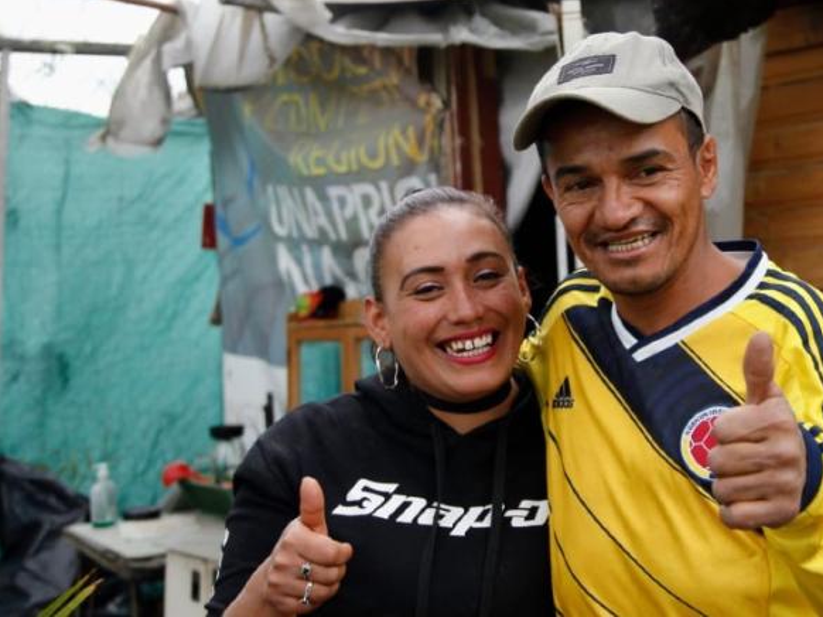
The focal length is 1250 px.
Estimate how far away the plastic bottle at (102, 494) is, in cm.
623.0
